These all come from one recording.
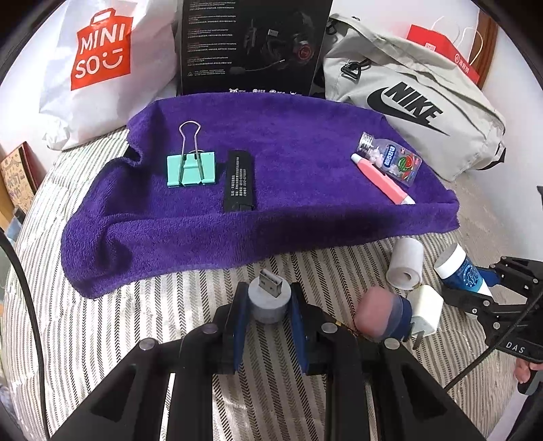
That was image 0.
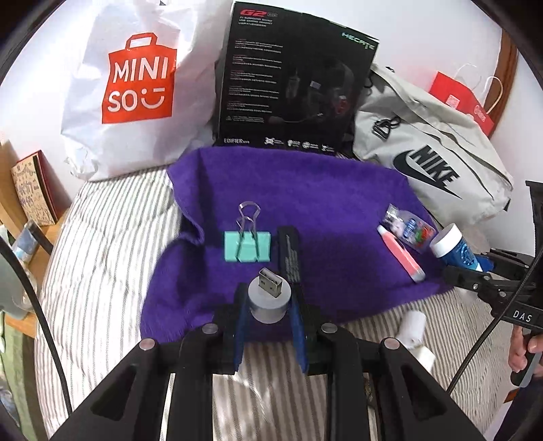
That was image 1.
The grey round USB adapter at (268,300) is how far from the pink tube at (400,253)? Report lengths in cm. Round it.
20
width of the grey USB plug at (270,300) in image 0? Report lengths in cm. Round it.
2
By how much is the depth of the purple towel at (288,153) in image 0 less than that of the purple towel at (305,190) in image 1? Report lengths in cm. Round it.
6
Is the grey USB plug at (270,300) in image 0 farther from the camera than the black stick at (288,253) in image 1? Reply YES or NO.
NO
